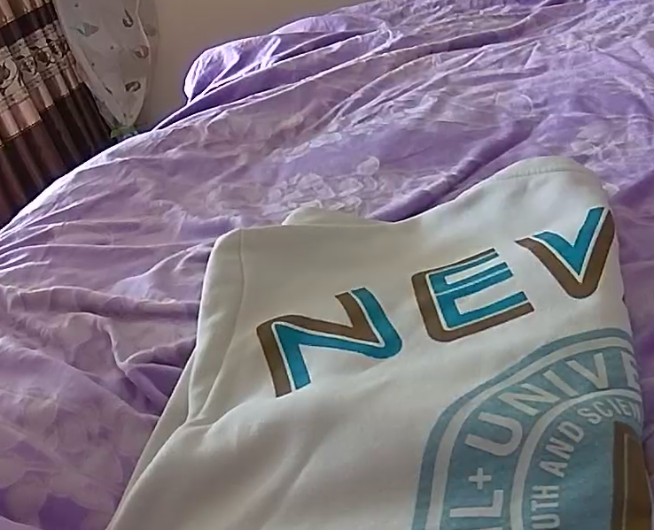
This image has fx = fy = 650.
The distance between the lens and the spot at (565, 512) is 22 cm.
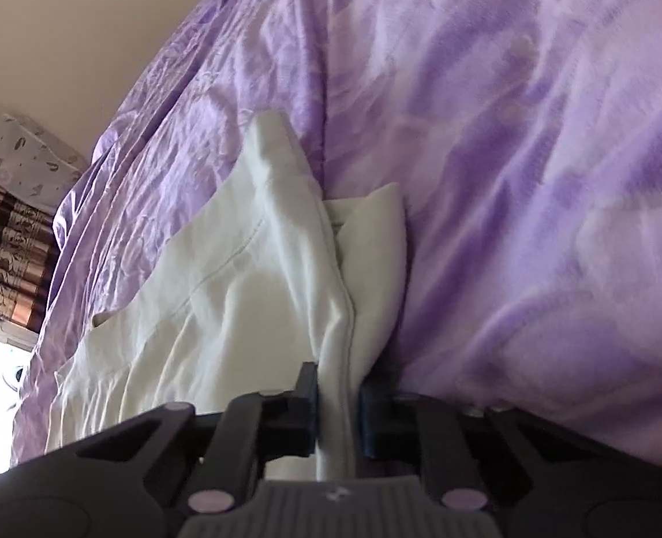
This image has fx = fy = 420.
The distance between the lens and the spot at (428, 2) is 17 cm.
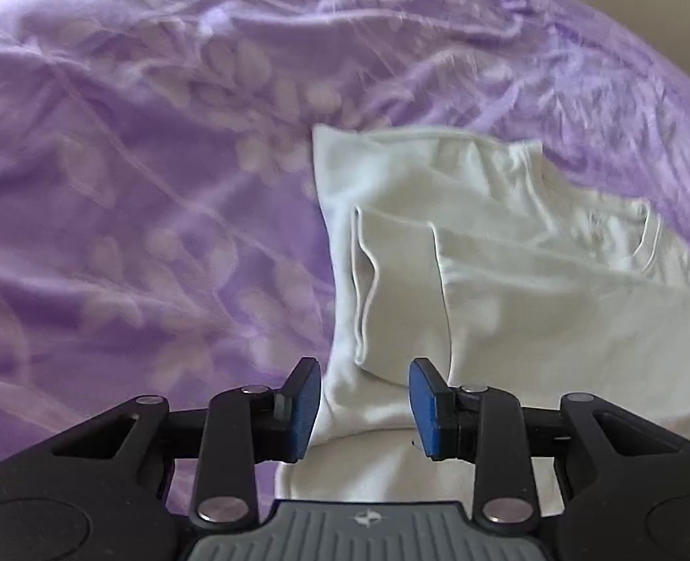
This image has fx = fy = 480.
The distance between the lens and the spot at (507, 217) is 35 cm.
